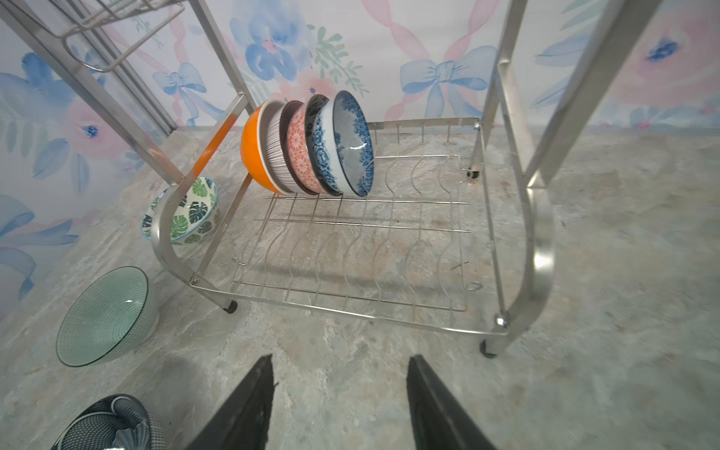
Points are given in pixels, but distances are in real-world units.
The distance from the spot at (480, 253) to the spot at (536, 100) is 0.271 metres.
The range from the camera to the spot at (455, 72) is 0.402 metres.
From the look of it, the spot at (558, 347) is 0.243 metres from the camera.
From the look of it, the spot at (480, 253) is 0.309 metres from the camera.
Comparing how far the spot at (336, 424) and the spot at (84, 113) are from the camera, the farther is the spot at (84, 113).
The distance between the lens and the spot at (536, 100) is 0.397 metres.
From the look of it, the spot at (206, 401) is 0.283 metres from the camera.
